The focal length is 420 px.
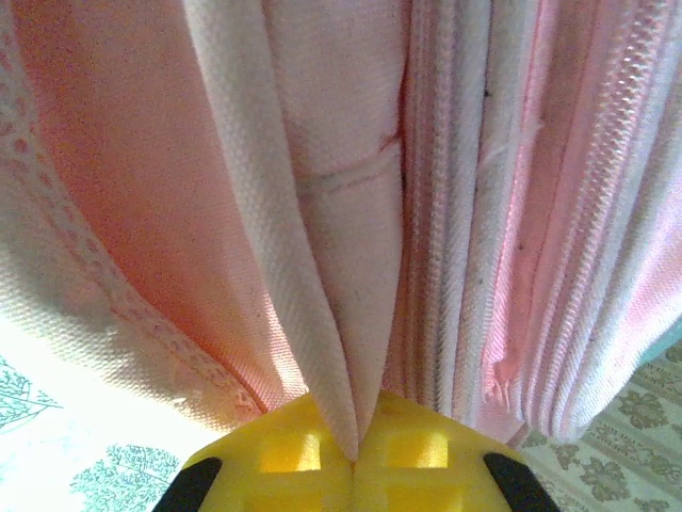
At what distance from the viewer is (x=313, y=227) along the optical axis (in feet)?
0.24

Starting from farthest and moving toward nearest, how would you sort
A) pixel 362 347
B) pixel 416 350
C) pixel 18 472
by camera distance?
pixel 18 472, pixel 416 350, pixel 362 347

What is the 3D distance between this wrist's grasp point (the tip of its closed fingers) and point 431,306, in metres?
0.03

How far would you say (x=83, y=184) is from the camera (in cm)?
8.9

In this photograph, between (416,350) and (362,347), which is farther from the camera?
(416,350)

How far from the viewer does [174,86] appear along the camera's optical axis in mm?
84

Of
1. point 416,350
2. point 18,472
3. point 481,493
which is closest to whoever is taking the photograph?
point 481,493

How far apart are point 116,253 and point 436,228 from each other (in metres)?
0.07

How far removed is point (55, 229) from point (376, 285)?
6.0cm

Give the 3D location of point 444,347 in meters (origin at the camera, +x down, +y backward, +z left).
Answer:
(0.023, -0.106, -0.025)

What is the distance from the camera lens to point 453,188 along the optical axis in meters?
0.09

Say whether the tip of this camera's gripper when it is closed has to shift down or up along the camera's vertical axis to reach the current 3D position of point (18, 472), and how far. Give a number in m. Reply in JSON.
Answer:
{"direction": "down", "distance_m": 0.056}

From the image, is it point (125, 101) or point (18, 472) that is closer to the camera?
point (125, 101)

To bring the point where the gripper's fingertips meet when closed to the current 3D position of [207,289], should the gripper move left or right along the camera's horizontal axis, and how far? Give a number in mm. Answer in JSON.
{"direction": "left", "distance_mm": 35}

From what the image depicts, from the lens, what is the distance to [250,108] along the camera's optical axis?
60 millimetres

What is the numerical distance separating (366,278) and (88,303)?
53 mm

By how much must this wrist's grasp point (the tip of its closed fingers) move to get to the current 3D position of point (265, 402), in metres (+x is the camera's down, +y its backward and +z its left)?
(0.004, -0.015, 0.023)

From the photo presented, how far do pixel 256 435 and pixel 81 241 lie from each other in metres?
0.05

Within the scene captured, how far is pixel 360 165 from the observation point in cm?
7.7

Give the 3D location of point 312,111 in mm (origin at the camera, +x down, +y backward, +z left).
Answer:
(-24, -69, 5)

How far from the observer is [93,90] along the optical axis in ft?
0.27

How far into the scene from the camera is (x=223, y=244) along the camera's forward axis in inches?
3.79

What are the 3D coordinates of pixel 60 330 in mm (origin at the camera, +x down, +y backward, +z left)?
(14, -76, 52)

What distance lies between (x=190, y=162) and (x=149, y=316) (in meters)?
0.03

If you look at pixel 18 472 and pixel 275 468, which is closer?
pixel 275 468

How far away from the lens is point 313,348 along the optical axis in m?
0.07
